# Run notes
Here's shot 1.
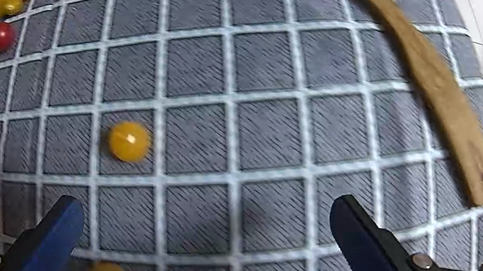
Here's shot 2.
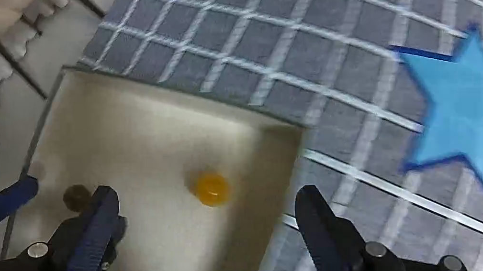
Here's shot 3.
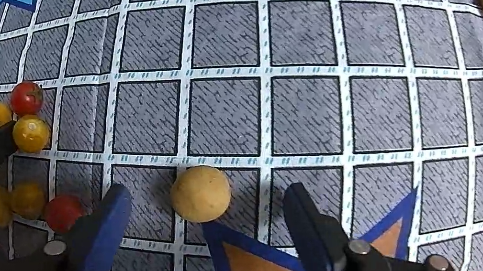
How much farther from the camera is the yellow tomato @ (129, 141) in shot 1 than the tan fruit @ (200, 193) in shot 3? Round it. 3 cm
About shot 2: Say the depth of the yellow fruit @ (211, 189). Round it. 17 cm
